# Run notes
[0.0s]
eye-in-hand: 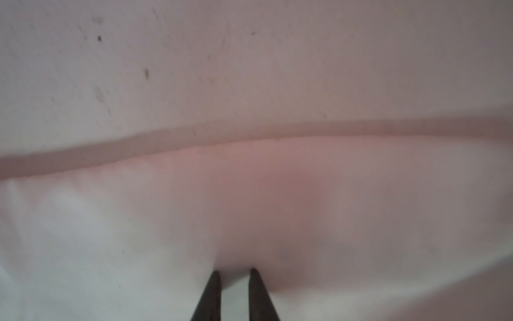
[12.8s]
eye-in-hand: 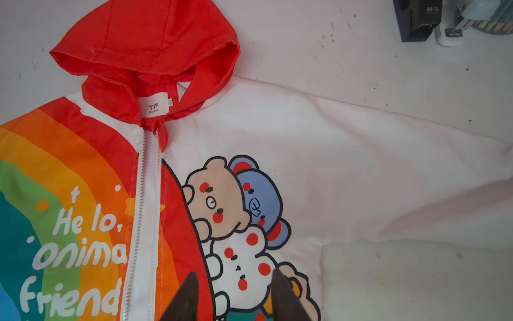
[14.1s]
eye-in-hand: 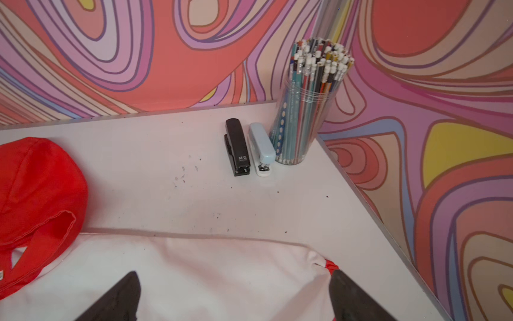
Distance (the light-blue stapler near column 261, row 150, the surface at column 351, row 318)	29.1 cm
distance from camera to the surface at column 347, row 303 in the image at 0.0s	9.4 cm
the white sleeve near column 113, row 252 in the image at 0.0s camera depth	9.2 cm
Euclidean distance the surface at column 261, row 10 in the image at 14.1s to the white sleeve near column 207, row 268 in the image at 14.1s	45.6 cm
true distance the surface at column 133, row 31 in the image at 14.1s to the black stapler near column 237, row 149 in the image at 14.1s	28.2 cm
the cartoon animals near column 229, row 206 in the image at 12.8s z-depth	23.4 cm
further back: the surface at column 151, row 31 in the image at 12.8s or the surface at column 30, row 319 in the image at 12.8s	the surface at column 151, row 31 in the image at 12.8s
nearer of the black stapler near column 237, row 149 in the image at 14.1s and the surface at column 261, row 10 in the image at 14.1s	the black stapler near column 237, row 149 in the image at 14.1s
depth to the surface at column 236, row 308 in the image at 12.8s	20.3 cm
